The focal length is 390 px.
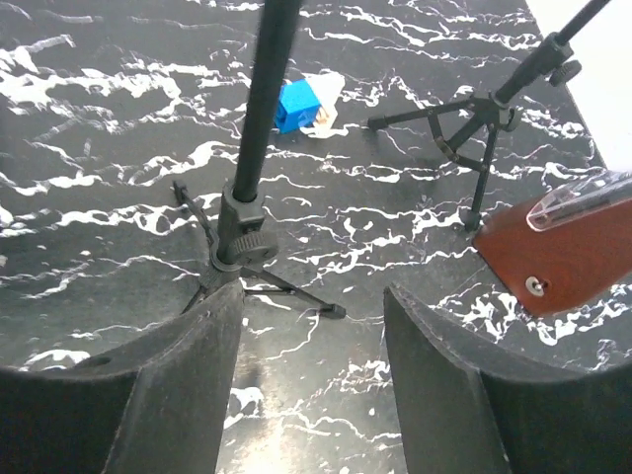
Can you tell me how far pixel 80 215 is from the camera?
306 mm

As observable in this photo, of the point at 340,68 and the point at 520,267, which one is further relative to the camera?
the point at 340,68

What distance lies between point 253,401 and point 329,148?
9.85 inches

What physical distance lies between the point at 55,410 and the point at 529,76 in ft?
1.232

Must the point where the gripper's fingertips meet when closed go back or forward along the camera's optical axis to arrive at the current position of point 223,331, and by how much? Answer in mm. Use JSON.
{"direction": "back", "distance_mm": 28}

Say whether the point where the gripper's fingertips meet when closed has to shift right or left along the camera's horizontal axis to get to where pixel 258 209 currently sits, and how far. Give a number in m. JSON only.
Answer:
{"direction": "left", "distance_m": 0.024}

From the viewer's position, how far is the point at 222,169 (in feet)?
1.171

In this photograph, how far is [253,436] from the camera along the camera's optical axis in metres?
0.282

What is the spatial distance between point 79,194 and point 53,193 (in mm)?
18

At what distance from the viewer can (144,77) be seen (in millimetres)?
371

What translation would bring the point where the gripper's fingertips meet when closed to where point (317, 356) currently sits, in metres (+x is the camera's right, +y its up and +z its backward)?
(0.002, -0.075, -0.168)

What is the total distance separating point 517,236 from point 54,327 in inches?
15.48

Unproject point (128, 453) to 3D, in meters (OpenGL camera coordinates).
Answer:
(-0.032, -0.036, -0.064)

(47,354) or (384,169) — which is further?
(384,169)

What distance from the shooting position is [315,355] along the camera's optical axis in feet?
1.042

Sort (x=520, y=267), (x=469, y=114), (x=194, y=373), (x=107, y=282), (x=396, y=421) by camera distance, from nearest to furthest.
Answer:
(x=194, y=373)
(x=107, y=282)
(x=396, y=421)
(x=520, y=267)
(x=469, y=114)

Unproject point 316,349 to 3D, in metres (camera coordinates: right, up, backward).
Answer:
(0.000, -0.089, -0.320)

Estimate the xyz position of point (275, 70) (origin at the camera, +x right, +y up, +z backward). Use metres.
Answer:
(-0.012, 0.048, -0.109)

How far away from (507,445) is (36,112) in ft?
1.332

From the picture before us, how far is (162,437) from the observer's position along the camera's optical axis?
74mm

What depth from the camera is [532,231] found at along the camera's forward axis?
1.151 feet

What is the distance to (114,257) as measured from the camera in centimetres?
30.2

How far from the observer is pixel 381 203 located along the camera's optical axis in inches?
15.48

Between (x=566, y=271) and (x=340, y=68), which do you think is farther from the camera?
(x=340, y=68)

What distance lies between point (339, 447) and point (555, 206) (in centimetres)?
27.3

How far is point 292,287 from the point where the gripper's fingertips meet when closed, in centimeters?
17.7

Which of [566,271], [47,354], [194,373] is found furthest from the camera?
[566,271]
